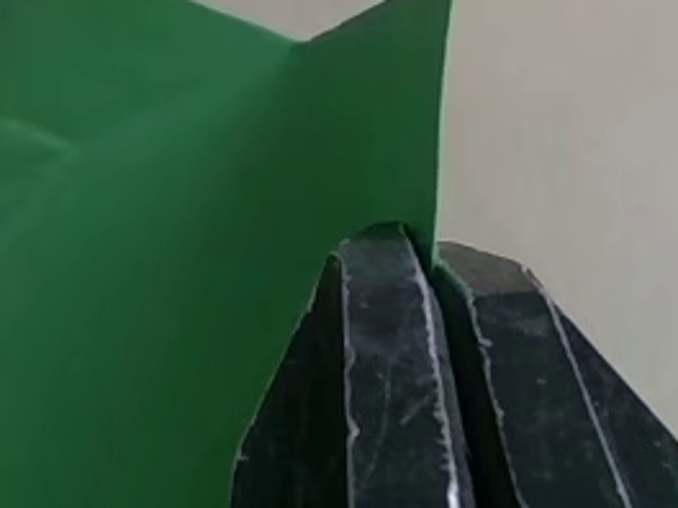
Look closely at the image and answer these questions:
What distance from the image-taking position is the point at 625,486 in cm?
6.4

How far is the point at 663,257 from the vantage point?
0.154 m

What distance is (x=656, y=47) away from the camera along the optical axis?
0.176m

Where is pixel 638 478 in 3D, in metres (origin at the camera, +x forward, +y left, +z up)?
(0.065, -0.019, -0.014)

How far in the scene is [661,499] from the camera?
0.211ft

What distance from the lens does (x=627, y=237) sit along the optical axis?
0.512 feet

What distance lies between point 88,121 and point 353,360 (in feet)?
0.404

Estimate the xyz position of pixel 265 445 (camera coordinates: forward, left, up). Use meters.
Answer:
(0.070, 0.005, -0.013)

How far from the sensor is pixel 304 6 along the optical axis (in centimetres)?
19.0

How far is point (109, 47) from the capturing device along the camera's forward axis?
189 mm

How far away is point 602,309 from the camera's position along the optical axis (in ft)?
0.492

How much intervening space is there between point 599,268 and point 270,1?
8.3 centimetres

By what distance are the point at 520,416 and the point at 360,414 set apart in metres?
0.010

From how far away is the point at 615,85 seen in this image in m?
0.172

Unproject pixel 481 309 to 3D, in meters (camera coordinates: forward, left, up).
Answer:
(0.075, -0.011, -0.004)
